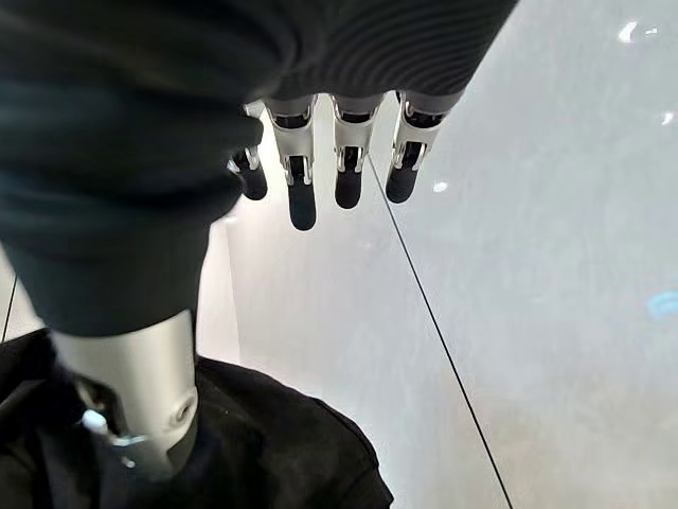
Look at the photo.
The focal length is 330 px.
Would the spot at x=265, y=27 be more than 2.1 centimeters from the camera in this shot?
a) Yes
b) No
a)
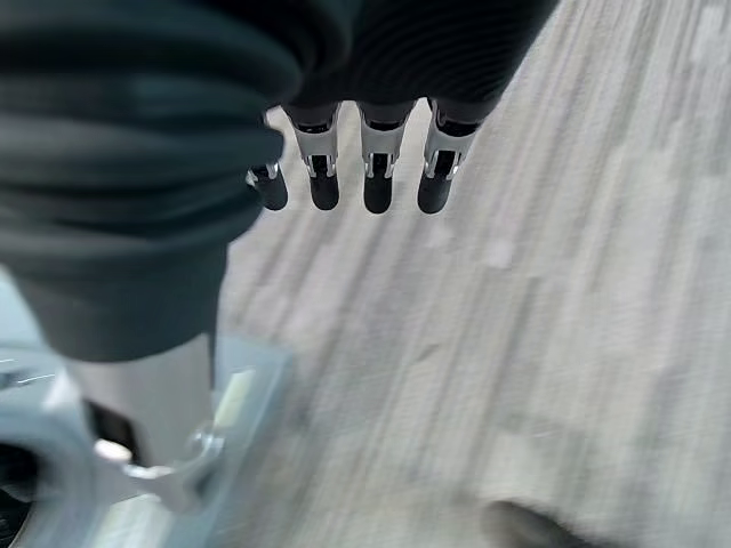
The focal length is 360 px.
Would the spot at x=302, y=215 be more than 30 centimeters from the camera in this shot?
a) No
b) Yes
b)
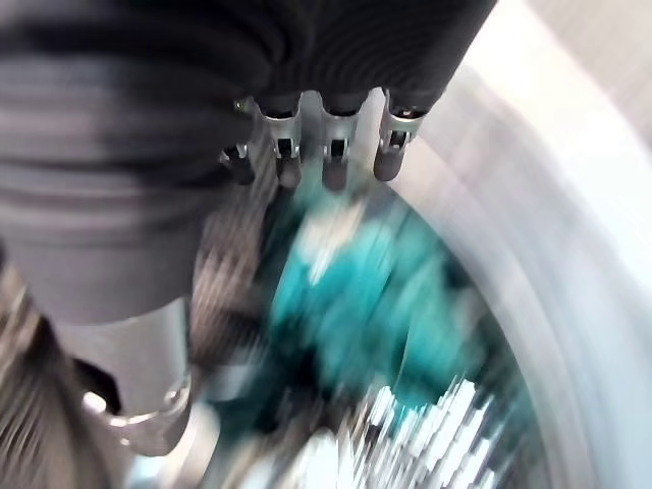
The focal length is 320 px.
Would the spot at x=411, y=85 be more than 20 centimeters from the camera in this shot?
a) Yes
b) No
b)
